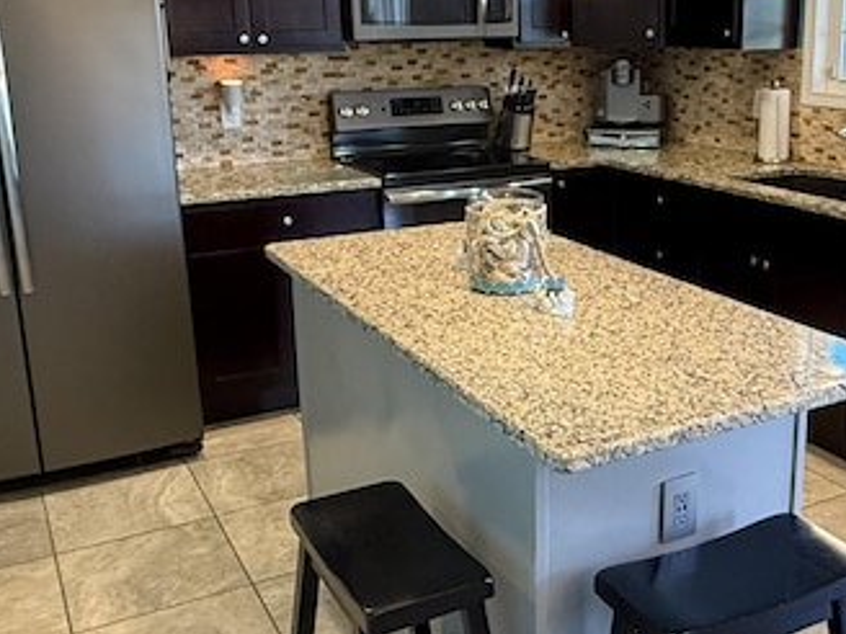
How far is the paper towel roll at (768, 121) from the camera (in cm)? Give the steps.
Endpoints: (769, 88), (768, 164)
True size ≈ 31.8 cm
Size in the image = sqrt((769 - 768)^2 + (164 - 88)^2) = 76 px
Focal length ≈ 1000 px
Distance = focal length * true size / size in the image = 1000 * 31.8 / 76 = 418.4 cm
